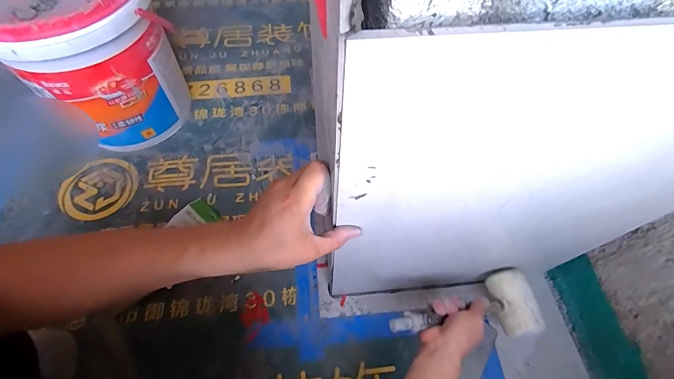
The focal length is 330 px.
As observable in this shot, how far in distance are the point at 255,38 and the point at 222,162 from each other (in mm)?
453

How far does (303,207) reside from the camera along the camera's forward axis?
312mm

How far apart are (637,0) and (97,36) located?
2.271 feet

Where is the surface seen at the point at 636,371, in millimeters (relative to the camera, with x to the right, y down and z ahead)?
(469, 285, 520)

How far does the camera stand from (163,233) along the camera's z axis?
13.06 inches

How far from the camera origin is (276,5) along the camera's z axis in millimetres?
1137

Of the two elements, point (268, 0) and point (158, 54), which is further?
point (268, 0)

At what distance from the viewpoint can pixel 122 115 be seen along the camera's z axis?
0.707 meters

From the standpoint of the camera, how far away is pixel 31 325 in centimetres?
28.8

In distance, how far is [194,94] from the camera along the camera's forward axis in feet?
2.955

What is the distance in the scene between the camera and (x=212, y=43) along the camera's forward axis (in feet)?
3.267

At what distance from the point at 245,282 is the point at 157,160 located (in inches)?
14.85

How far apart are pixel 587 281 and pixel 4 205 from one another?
1205mm

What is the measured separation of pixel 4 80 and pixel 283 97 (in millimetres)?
749

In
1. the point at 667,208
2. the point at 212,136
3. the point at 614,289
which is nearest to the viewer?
the point at 667,208

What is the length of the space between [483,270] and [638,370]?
0.258m

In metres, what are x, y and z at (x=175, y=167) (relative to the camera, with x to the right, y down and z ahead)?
(-0.382, -0.051, 0.785)

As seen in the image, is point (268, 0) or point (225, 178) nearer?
point (225, 178)

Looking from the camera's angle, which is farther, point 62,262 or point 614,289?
point 614,289

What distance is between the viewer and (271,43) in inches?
39.93

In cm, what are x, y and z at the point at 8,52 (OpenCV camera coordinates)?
(-52.3, -21.8, 52.8)

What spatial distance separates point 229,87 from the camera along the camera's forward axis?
0.918m

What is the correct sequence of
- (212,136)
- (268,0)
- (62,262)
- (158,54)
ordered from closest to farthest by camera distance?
1. (62,262)
2. (158,54)
3. (212,136)
4. (268,0)
